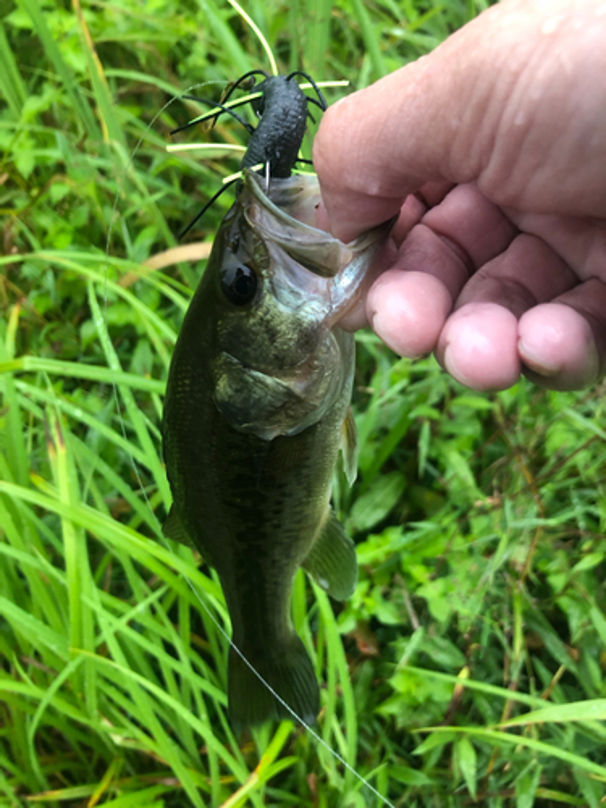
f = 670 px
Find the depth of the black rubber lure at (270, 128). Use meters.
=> Roughly 0.174 m from the viewpoint.
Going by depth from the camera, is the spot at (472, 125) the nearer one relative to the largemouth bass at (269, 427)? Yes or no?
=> yes
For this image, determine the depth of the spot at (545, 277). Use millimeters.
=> 218 mm, roughly.
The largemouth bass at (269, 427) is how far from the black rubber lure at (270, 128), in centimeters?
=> It's about 8.5 cm.
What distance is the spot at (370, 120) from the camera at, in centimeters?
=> 17.8 cm from the camera.
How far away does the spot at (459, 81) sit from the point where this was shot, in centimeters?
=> About 16.5 cm from the camera.
